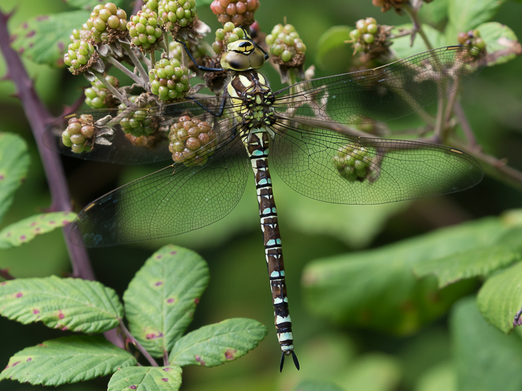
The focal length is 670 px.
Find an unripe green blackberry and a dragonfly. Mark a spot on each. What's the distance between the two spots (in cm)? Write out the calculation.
Unripe green blackberry: pixel (191, 141), depth ≈ 13.9 cm
Dragonfly: pixel (292, 150), depth ≈ 16.3 cm
Gap in the image plane ≈ 2.2 cm
Depth gap = 16.3 − 13.9 = 2.4 cm
Total distance = √(gap in the image plane² + depth gap²) = √(2.2² + 2.4²) = 3.3 cm
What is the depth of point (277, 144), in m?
0.16
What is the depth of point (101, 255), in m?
0.24
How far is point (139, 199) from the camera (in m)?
0.15
